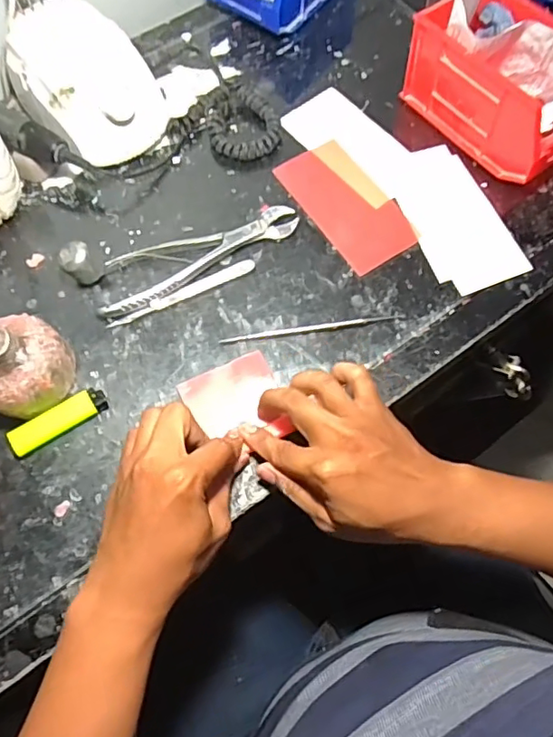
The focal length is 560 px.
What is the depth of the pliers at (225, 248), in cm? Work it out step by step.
Opposite edges: (98, 313), (297, 214)
Real span parallel to the image plane ≈ 20.2 cm
Apparent span = sqrt((297 - 98)^2 + (313 - 214)^2) = 222 px
Distance = focal length * real span / apparent span = 560 * 20.2 / 222 = 51.0 cm
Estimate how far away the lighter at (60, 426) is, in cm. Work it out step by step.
Opposite edges: (10, 449), (105, 395)
Real span parallel to the image plane ≈ 8.8 cm
Apparent span = sqrt((105 - 10)^2 + (449 - 395)^2) = 109 px
Distance = focal length * real span / apparent span = 560 * 8.8 / 109 = 45.2 cm
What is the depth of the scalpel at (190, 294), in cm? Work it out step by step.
Opposite edges: (109, 325), (255, 263)
Real span parallel to the image plane ≈ 14.1 cm
Apparent span = sqrt((255 - 109)^2 + (325 - 263)^2) = 159 px
Distance = focal length * real span / apparent span = 560 * 14.1 / 159 = 49.7 cm
